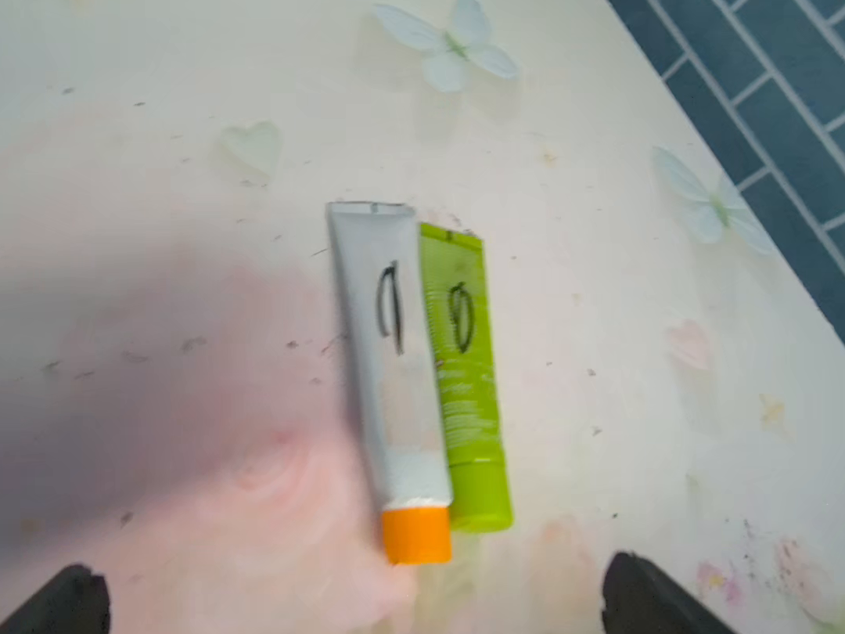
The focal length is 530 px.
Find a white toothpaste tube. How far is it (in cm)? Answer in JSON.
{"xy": [373, 232], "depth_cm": 27.4}
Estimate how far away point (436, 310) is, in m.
0.265
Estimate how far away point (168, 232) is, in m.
0.252
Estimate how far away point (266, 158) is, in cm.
28.8
